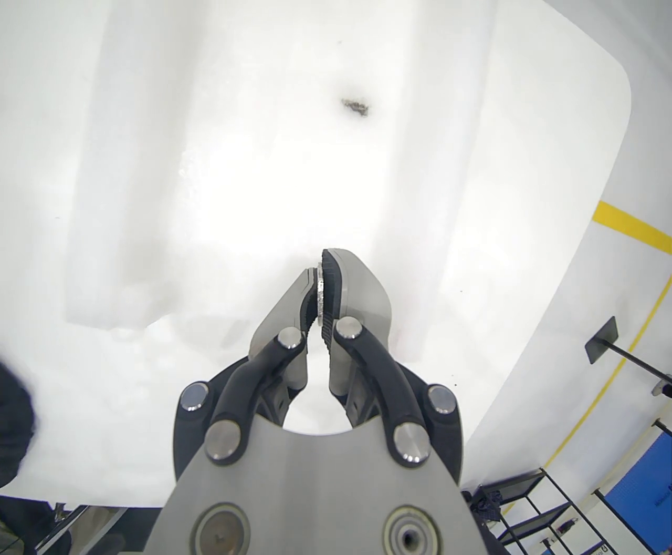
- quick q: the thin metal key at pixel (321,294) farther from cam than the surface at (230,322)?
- No
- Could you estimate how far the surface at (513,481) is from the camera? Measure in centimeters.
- 194.6 cm
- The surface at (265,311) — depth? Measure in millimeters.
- 219 mm
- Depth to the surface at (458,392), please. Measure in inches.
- 12.6 in
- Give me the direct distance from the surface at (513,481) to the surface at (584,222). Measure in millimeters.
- 2873 mm
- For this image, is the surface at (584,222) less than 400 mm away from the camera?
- Yes
